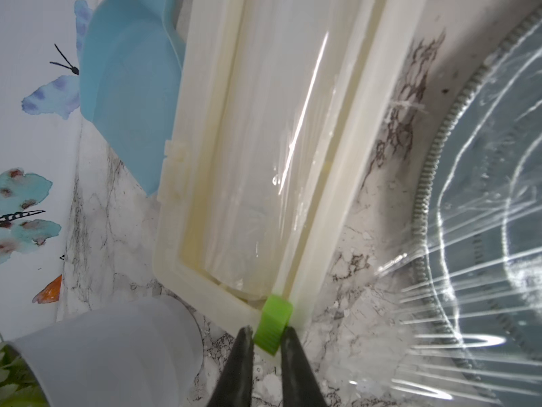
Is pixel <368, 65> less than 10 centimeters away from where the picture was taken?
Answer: yes
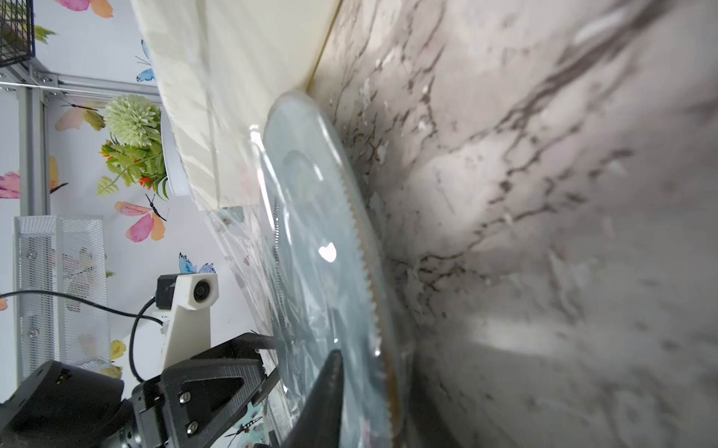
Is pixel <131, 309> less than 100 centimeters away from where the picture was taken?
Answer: yes
